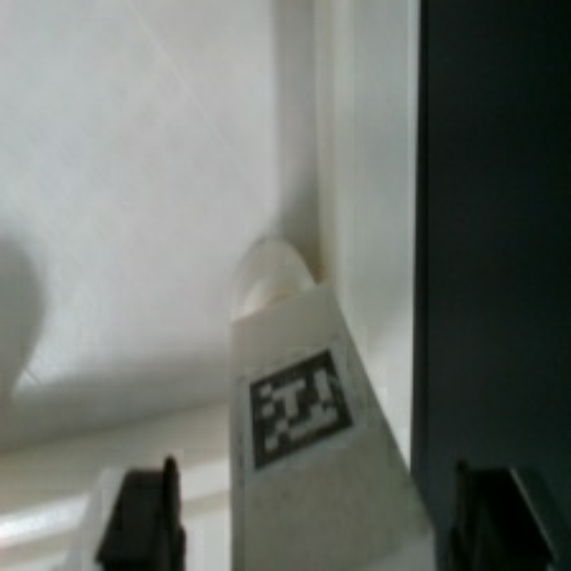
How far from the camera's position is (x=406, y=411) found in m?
0.145

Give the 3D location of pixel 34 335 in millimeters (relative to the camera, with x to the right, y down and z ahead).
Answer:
(-90, 11, 143)

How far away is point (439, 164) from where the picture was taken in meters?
0.162

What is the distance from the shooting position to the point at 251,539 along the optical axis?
7.2 cm

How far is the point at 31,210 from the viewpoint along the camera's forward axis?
136 millimetres

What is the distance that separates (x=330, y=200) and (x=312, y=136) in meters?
0.020

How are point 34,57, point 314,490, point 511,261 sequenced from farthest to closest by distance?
point 511,261
point 34,57
point 314,490

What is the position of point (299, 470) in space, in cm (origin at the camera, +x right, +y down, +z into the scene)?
(0.2, 2.1, 7.8)

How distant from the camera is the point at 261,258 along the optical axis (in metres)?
0.144

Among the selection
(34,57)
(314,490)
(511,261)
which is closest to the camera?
(314,490)

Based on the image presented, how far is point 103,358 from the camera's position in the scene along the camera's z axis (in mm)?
149

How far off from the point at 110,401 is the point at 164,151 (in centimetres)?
5.7

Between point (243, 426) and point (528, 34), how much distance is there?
0.477 feet

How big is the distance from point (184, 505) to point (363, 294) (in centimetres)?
7.2

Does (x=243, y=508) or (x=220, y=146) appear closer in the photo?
(x=243, y=508)

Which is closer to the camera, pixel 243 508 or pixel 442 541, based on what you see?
pixel 243 508

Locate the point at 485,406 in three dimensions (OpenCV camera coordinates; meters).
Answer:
(0.090, 0.032, 0.185)

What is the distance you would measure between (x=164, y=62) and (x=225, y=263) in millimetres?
44

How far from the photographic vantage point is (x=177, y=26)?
135 millimetres

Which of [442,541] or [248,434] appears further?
[442,541]

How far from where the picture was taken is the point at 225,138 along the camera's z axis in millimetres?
144

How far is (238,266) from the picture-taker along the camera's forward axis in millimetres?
152

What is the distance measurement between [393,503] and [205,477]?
0.269 feet
